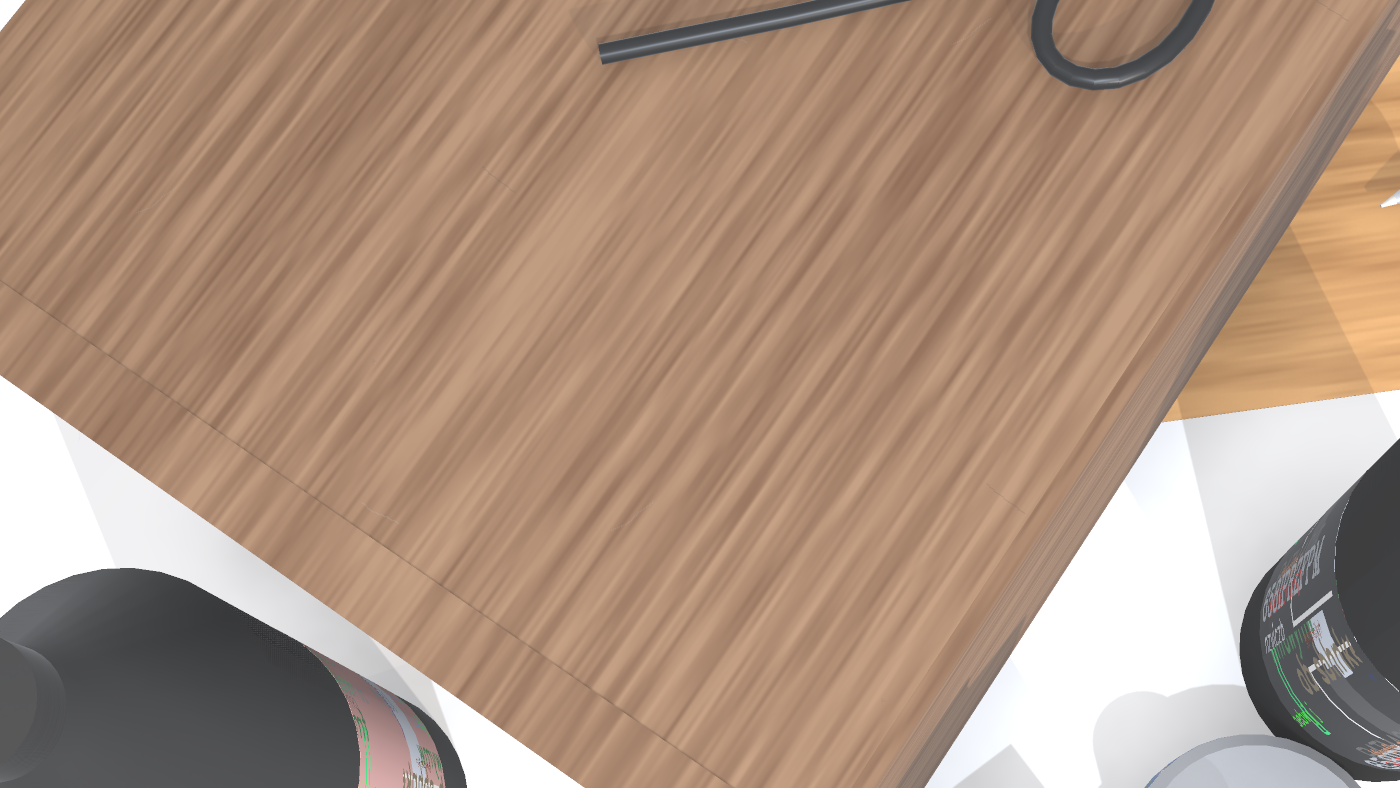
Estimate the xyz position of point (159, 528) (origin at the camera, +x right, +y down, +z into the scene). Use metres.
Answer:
(-0.203, 0.051, 0.752)

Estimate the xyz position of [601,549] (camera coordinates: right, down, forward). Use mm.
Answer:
(-21, 33, 426)

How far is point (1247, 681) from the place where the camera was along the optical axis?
69.7 centimetres

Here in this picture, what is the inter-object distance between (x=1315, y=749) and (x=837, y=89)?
0.34m

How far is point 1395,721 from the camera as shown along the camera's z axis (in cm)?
57.3

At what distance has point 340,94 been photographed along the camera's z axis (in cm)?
46.0

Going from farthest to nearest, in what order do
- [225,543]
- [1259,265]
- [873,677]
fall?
[225,543] → [1259,265] → [873,677]

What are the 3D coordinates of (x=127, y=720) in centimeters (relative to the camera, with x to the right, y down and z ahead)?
(-12.9, 7.4, 45.1)

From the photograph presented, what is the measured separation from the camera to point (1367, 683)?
563 mm

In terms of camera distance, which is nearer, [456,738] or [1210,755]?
[1210,755]

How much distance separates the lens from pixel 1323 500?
2.350 ft

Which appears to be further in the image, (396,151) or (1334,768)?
(1334,768)

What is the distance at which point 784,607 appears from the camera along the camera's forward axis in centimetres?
41.9

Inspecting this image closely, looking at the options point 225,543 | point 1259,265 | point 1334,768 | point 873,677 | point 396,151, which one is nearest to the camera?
point 873,677

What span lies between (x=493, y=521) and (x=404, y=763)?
0.21 meters

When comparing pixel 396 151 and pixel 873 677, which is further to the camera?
pixel 396 151

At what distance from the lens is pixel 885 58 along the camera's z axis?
451 millimetres

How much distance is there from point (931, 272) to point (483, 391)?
0.333 ft

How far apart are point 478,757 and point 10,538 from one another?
0.20 m

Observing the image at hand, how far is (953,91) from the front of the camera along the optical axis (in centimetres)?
44.7

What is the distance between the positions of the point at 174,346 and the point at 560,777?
0.31 m

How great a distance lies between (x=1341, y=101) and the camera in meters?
0.53

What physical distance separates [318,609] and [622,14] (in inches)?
13.66
